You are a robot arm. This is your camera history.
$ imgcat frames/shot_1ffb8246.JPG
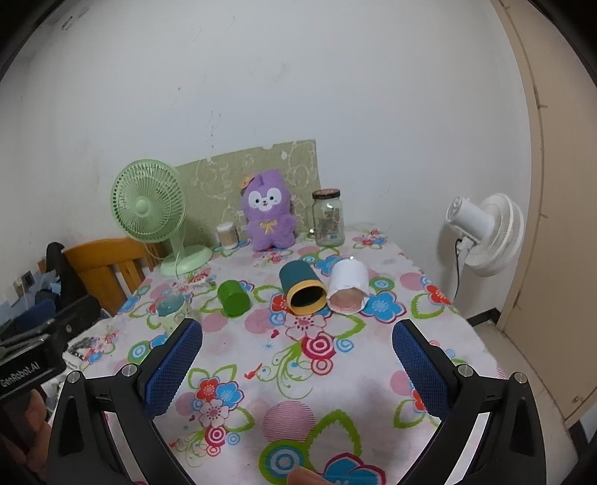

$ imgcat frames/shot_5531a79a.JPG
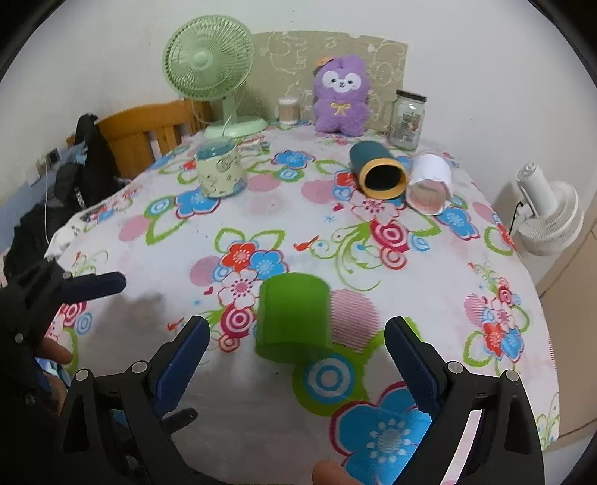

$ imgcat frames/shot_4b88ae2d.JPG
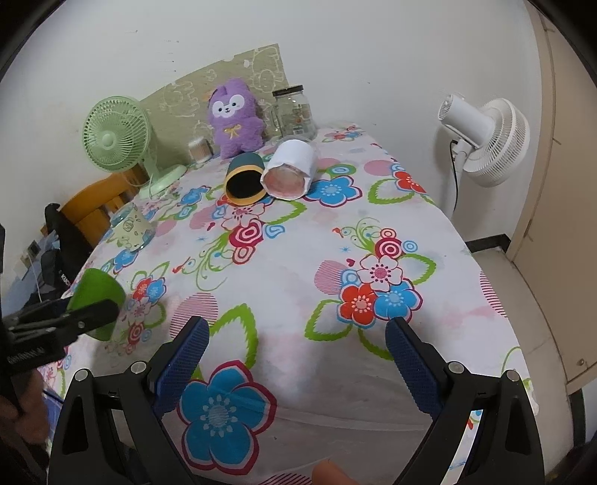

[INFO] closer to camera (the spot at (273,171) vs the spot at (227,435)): The spot at (227,435).
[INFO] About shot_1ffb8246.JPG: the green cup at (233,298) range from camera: 0.373 m.
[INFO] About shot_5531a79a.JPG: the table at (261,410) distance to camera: 0.126 m.
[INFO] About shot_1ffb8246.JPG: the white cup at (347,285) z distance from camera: 0.324 m.
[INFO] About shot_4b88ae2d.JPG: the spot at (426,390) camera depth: 0.064 m.
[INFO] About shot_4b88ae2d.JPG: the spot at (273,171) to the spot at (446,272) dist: 0.228 m.
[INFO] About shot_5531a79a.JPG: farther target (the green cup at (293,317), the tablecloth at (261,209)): The tablecloth.
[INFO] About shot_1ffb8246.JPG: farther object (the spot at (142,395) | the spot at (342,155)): The spot at (342,155).
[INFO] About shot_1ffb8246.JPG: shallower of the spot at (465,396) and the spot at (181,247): The spot at (465,396).
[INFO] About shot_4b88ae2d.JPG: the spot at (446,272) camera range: 0.170 m.
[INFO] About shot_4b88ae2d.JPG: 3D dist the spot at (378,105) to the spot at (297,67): 0.253 m.
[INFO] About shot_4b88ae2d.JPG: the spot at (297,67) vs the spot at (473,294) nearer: The spot at (473,294).
